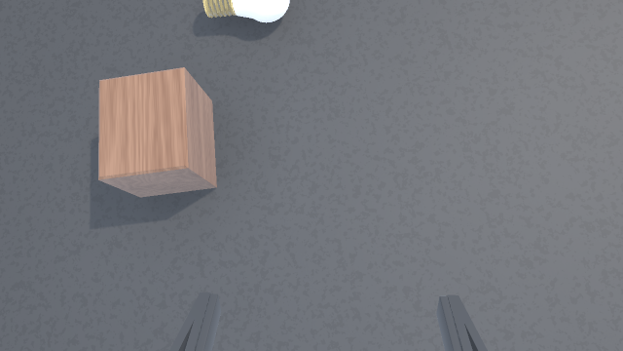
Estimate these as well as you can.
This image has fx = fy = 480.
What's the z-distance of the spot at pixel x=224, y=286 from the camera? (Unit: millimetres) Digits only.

209

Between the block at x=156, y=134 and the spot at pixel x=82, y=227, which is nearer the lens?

block at x=156, y=134

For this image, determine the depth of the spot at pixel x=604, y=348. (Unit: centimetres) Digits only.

18.6

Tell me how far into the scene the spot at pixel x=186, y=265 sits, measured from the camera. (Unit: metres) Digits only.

0.213

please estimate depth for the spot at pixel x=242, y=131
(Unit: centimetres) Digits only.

22.5

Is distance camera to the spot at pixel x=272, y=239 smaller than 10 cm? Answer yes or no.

no

